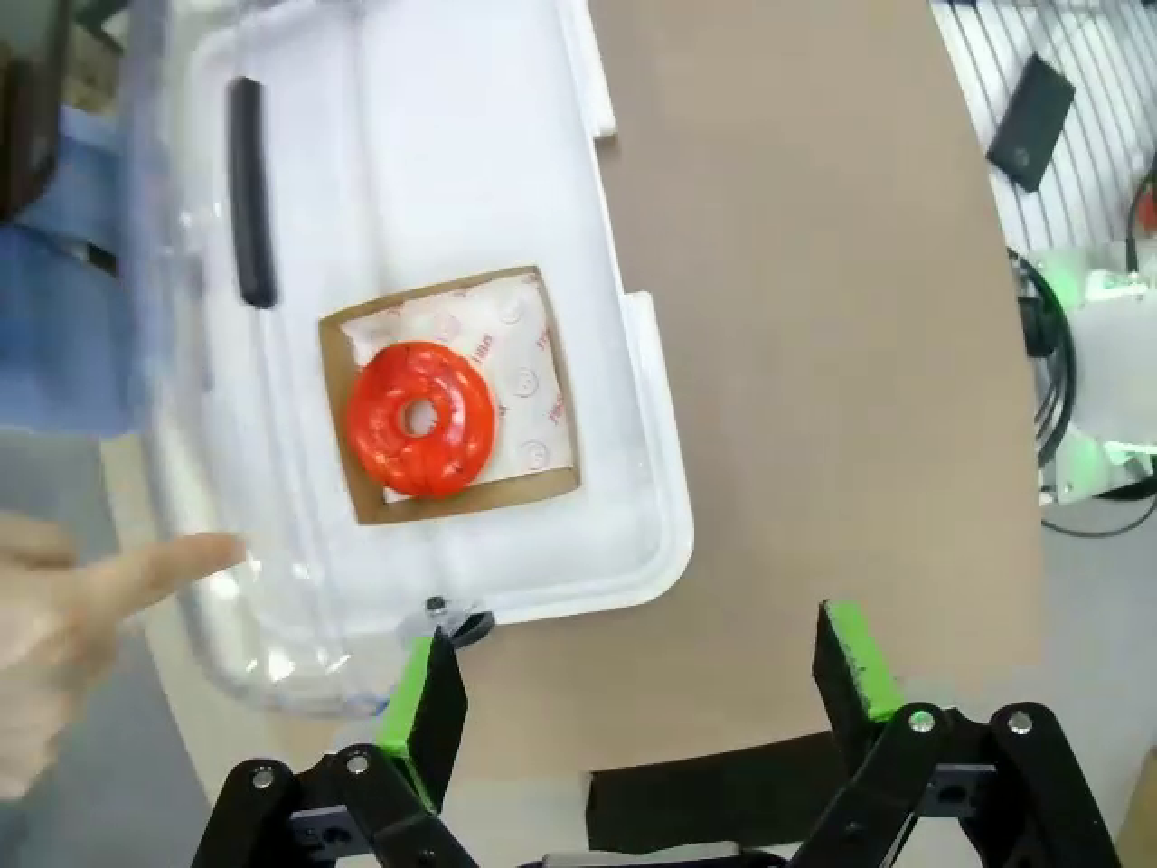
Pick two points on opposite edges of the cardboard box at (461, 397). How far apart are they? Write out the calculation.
Real span ≈ 14.6 cm
Edge pixels: (333, 423), (567, 376)
Span in the image = √((567 - 333)² + (423 - 376)²) = 239 px
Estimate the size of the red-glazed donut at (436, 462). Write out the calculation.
Real span ≈ 8.6 cm
Edge pixels: (399, 490), (445, 349)
Span in the image = √((445 - 399)² + (490 - 349)²) = 148 px
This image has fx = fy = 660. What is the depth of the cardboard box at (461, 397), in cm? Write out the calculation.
Distance = focal length × real span / span in the image = 660 × 14.6 / 239 = 40.3 cm
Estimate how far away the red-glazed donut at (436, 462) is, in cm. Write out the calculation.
Distance = focal length × real span / span in the image = 660 × 8.6 / 148 = 38.4 cm
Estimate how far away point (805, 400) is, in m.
0.386
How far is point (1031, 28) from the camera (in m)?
0.460
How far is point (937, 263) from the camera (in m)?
0.369
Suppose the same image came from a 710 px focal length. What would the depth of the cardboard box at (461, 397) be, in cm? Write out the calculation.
Distance = focal length × real span / span in the image = 710 × 14.6 / 239 = 43.4 cm
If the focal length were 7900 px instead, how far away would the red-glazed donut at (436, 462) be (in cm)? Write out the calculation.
Distance = focal length × real span / span in the image = 7900 × 8.6 / 148 = 459.1 cm
